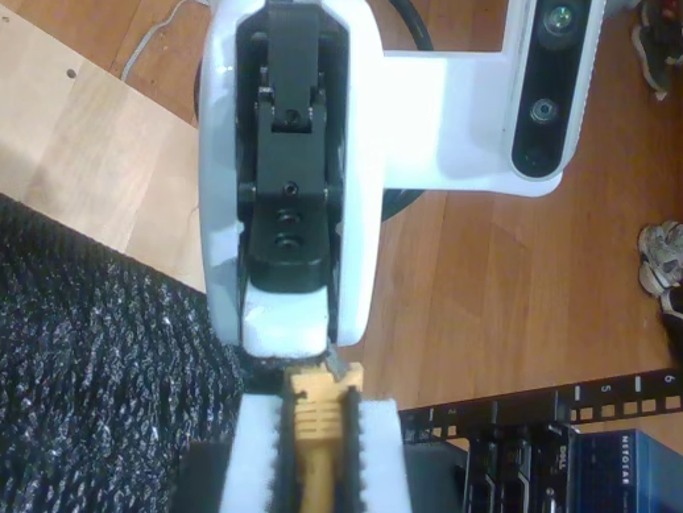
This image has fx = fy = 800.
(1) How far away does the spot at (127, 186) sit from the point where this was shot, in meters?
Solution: 0.658 m, roughly.
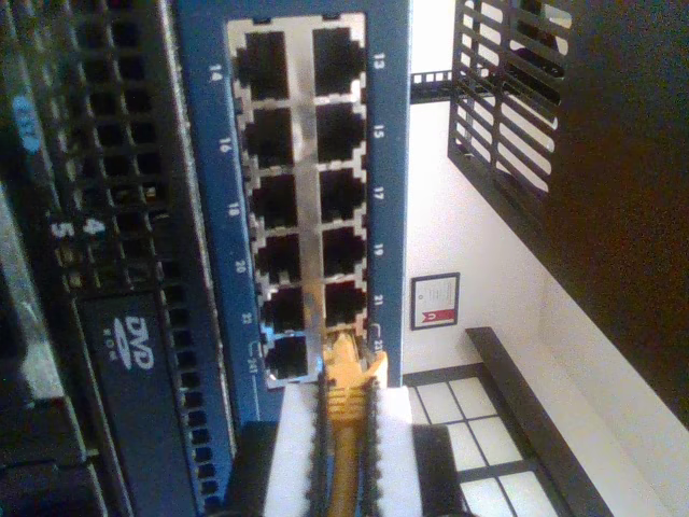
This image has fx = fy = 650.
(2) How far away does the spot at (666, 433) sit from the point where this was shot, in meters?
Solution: 2.629 m, roughly.
